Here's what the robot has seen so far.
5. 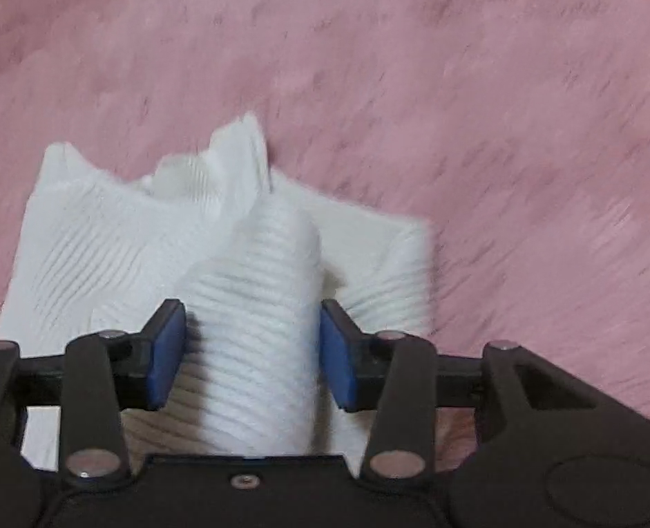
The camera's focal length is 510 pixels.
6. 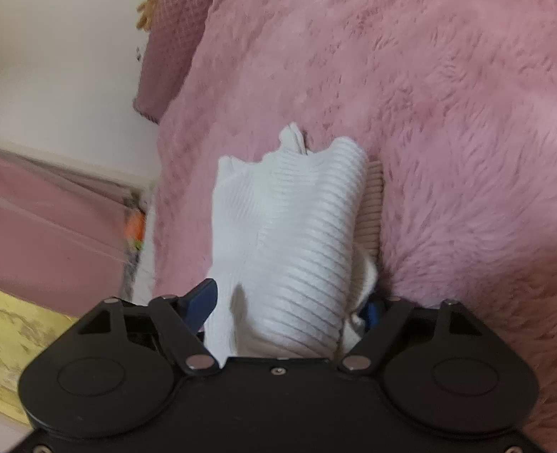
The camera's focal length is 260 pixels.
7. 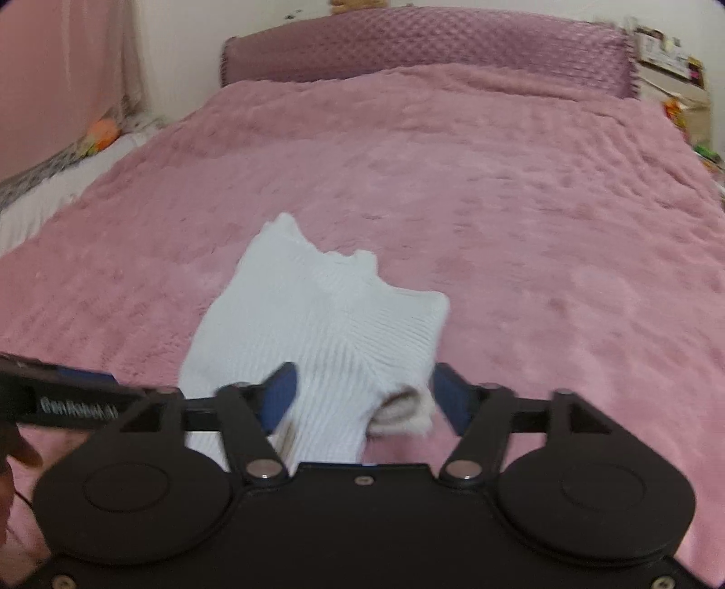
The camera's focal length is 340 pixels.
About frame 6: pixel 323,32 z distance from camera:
24.6cm
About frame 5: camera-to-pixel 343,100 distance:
26.0cm
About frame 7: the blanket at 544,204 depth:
48.8cm
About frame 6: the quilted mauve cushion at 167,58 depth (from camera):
116.0cm
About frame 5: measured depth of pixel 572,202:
16.7cm
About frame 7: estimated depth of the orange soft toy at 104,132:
96.8cm
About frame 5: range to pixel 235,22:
37.8cm
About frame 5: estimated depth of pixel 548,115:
18.9cm
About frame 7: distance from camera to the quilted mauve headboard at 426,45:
111.6cm
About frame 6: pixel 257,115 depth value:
38.7cm
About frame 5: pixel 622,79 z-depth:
17.5cm
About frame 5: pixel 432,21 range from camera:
25.7cm
